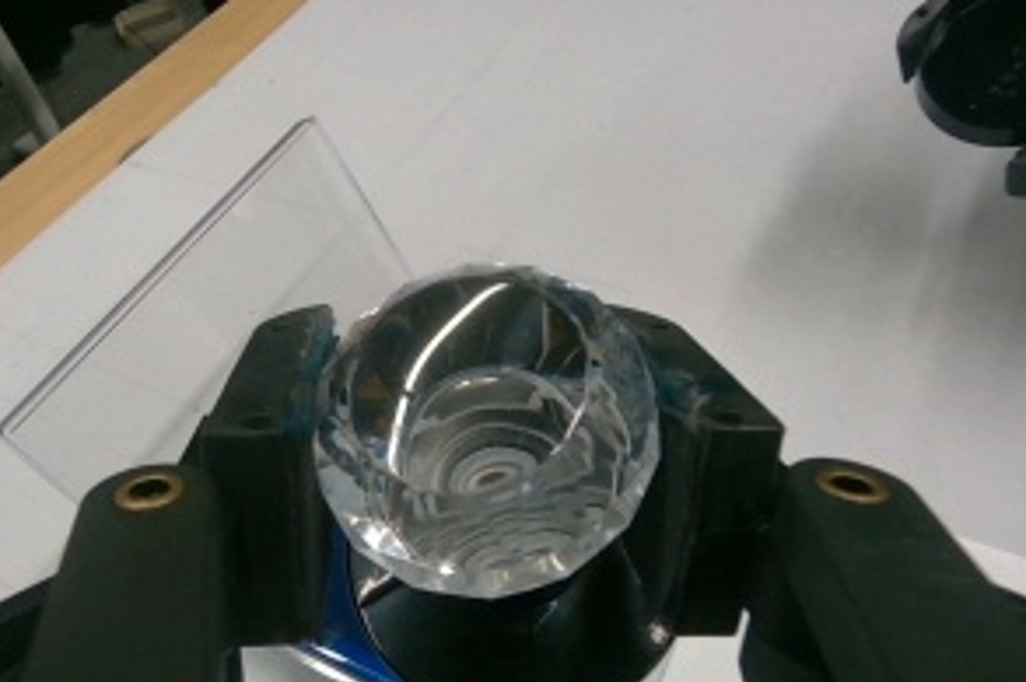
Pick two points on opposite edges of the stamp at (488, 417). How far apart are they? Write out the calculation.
True span: about 4.3 cm
Edge pixels: (488, 271), (488, 599)
Span in pixels = 599 - 271 = 328 px
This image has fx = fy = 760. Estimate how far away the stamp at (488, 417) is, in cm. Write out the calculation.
Depth = focal length * true span / span in pixels = 760 * 4.3 / 328 = 10.0 cm
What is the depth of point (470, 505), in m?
0.090
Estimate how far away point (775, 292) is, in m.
0.293
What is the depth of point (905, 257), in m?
0.295
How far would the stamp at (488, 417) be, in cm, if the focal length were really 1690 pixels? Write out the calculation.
Depth = focal length * true span / span in pixels = 1690 * 4.3 / 328 = 22.2 cm
